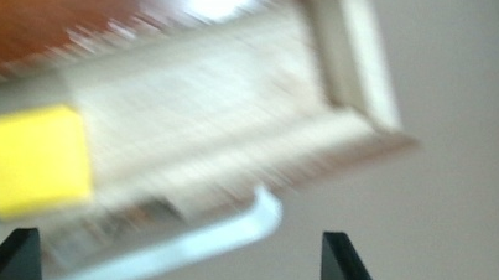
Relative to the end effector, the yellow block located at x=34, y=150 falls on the left.
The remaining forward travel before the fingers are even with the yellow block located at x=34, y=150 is 0.101 metres.
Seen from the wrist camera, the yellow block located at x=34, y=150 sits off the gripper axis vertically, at 0.003 metres up.
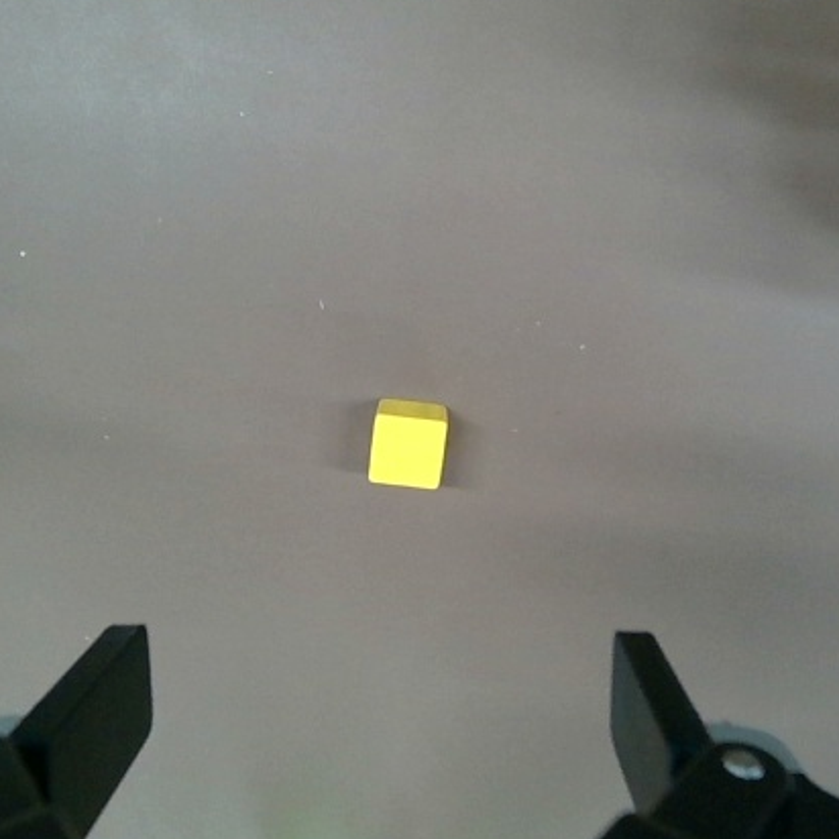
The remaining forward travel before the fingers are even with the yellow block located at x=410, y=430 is 0.371 metres.
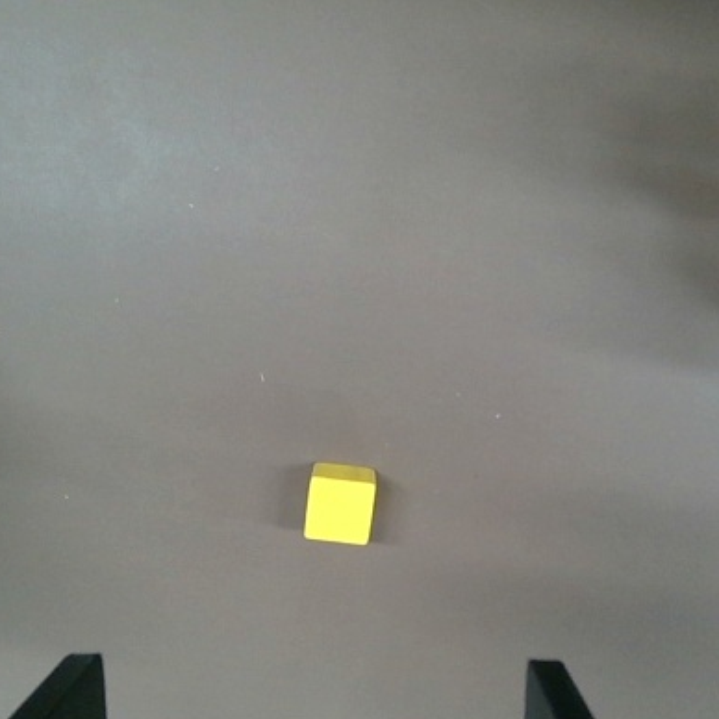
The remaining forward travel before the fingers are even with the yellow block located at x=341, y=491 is 0.372 metres.
